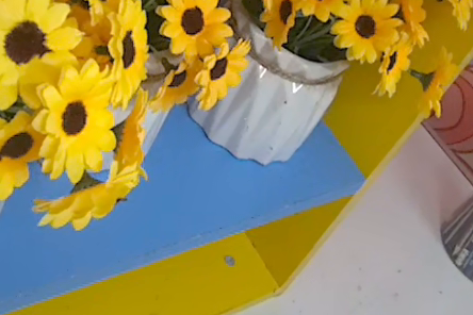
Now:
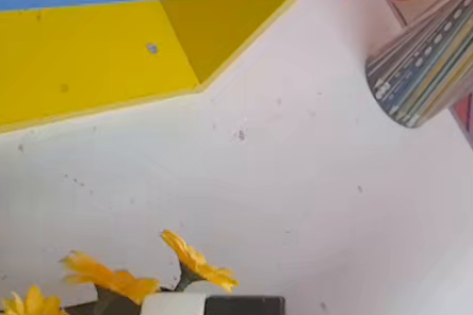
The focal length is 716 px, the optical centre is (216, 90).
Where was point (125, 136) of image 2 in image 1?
out of view
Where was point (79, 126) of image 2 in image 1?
out of view
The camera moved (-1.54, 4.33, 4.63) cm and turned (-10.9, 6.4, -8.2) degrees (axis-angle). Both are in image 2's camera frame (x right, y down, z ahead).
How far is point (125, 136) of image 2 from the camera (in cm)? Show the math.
Match in image 1: out of view, so can't triangulate
Depth ≈ 49.4 cm
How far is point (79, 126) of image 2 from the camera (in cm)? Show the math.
Match in image 1: out of view, so can't triangulate
Depth ≈ 47.5 cm
